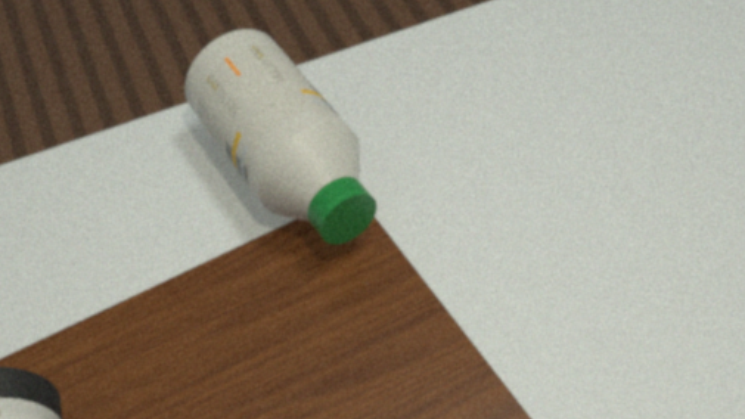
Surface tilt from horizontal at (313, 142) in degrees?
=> 32°
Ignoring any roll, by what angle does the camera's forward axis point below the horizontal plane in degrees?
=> 50°
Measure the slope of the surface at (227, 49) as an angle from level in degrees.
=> 7°
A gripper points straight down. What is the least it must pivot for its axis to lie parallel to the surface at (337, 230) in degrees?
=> 0°
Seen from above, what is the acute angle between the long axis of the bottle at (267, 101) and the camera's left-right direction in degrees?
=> 58°
